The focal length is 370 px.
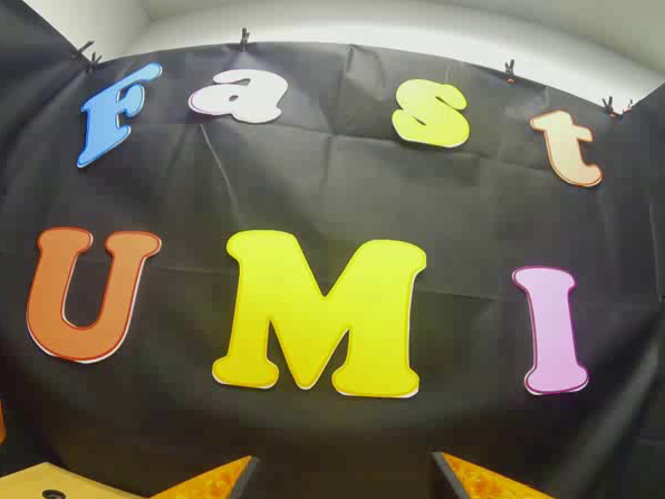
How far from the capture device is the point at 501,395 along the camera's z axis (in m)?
0.581

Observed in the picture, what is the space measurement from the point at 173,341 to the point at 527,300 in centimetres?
71.2

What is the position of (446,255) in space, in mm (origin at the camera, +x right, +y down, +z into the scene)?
(231, 9, 697)

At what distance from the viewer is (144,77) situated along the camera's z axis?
80.7 cm

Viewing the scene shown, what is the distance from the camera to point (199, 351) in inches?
22.95

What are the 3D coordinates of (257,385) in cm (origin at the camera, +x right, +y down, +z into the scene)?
(-13.4, 26.3, 56.6)

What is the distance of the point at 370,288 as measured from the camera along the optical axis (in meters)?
0.646

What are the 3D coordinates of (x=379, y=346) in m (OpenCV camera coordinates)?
(0.084, 0.194, 0.605)

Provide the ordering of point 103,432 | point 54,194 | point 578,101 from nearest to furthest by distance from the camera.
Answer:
point 103,432 → point 54,194 → point 578,101

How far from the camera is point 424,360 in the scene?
0.602 metres

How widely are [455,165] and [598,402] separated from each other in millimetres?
730

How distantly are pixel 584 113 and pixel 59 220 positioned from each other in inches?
60.50

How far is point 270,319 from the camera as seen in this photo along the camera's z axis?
61.1 cm

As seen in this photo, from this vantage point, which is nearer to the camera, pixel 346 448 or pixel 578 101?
pixel 346 448

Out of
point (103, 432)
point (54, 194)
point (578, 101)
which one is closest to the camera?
point (103, 432)

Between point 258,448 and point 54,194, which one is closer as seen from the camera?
point 258,448

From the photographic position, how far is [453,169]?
80.2cm

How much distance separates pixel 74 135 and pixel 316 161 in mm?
663

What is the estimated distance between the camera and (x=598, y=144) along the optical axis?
0.848 m

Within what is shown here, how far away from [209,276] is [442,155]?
2.008ft

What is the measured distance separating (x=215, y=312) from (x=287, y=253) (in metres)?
0.179

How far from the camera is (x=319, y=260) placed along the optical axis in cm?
66.2

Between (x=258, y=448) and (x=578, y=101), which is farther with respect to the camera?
(x=578, y=101)
